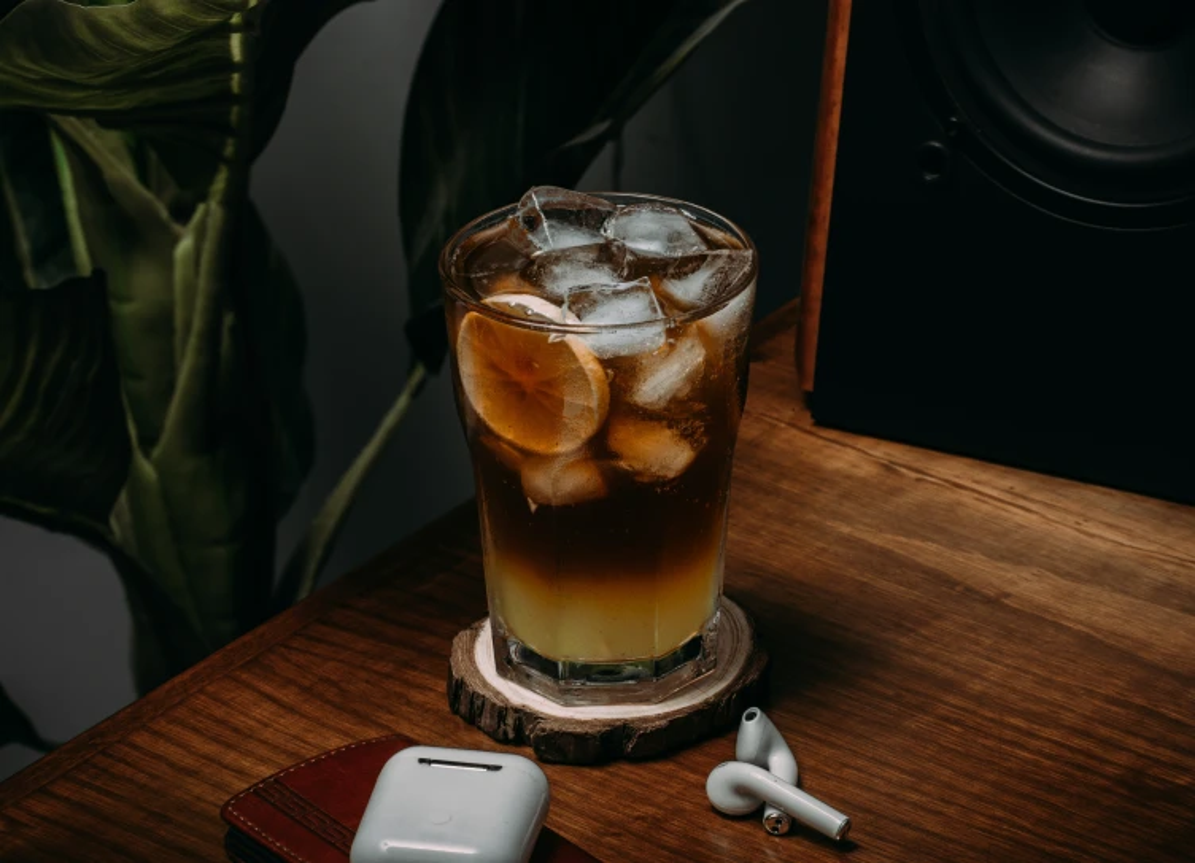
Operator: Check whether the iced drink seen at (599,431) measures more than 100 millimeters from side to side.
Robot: nope
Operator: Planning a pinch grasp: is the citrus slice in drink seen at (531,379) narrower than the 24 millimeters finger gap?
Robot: nope
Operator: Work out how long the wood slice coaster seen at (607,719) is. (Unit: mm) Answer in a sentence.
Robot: It's 86 millimeters long.
